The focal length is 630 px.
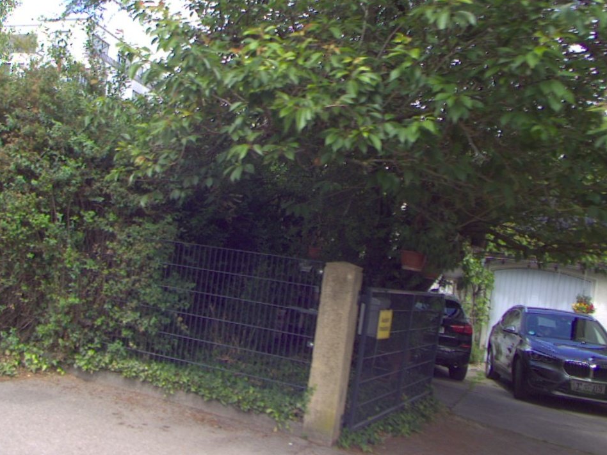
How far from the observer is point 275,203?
483 inches

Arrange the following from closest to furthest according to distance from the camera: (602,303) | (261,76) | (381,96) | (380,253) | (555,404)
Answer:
1. (261,76)
2. (381,96)
3. (380,253)
4. (555,404)
5. (602,303)

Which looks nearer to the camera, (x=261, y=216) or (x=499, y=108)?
(x=499, y=108)

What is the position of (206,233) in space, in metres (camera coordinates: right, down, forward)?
(-1.21, 0.06, 7.71)

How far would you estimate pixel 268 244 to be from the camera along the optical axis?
31.0 ft

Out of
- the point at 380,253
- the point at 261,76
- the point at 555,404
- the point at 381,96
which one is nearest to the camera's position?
the point at 261,76

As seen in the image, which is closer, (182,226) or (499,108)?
(499,108)

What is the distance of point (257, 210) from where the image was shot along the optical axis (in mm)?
11144

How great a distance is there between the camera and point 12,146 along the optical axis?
5516mm

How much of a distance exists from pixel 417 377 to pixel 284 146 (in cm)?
465

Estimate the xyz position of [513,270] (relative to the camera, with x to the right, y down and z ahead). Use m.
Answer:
(5.22, 1.06, 17.11)

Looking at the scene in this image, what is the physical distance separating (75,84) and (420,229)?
12.1 ft

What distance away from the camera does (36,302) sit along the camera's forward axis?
5.78 m

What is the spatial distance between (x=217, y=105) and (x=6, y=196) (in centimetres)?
243

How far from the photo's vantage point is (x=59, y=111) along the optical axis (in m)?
5.70

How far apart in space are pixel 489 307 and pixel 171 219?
39.8 feet

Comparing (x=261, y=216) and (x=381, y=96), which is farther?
(x=261, y=216)

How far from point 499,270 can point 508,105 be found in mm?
13763

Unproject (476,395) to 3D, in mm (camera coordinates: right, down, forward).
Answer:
(2788, 2677, 10974)

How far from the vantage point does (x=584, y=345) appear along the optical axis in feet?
38.3

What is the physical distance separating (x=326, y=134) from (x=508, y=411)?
7.08 m

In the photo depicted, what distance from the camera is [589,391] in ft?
35.3

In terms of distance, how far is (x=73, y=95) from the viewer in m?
5.68
